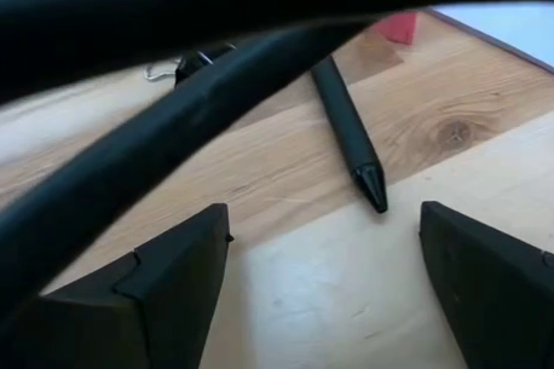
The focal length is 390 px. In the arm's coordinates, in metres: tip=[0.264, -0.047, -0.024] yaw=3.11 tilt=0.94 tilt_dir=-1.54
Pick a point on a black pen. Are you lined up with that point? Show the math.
Black pen: pixel (348, 139)
Going straight down, the gripper lands at: (326, 223)
Offset right in the picture ≈ 0.008 m
Offset up in the picture ≈ 0.023 m
Picture right, in the arm's axes = (cos(yaw), sin(yaw)) = (cos(3.11), sin(3.11)) = (-1.000, 0.032)
Picture up, in the arm's axes = (-sin(yaw), cos(yaw)) = (-0.032, -1.000)
Move = offset right × picture right + offset up × picture up = 0.008 × (-1.000, 0.032) + 0.023 × (-0.032, -1.000) = (-0.009, -0.023) m
Goal = tip + move = (0.264, -0.047) + (-0.009, -0.023) = (0.255, -0.070) m
Length of the move = √((-0.009)² + (-0.023)²) = 0.025 m
Lined up (within 0.02 m)? 0.025 ≥ 0.02, so no
